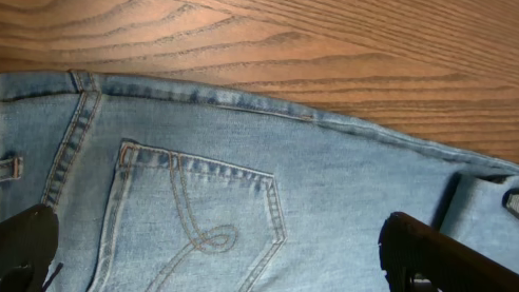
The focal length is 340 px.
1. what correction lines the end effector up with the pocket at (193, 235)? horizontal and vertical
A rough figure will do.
Move 0.02 m left and 0.12 m down.
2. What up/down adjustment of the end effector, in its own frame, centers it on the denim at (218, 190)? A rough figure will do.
It's 0.10 m down in the gripper's frame.
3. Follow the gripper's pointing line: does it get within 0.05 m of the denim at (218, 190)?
No
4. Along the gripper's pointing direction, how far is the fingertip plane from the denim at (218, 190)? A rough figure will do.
Close to 0.13 m.
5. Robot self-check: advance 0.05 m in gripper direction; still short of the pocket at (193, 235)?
Yes
